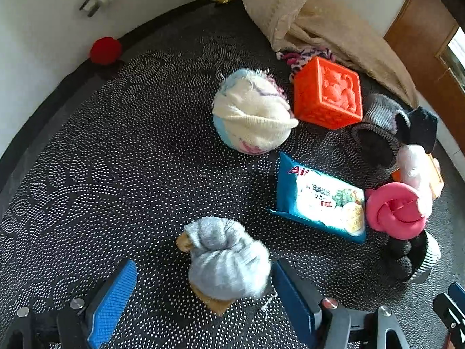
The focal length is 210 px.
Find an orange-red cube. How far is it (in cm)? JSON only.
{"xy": [328, 93], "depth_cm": 13.8}
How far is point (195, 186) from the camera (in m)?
0.152
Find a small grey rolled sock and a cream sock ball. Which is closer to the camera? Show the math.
Small grey rolled sock: at (226, 264), depth ≈ 10.8 cm
Cream sock ball: at (251, 111), depth ≈ 13.1 cm
Comparison: 10.8 < 13.1
Closer: small grey rolled sock
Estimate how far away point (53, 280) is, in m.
0.125
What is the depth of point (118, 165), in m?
0.154
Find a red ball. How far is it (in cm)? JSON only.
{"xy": [105, 50], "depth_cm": 17.5}
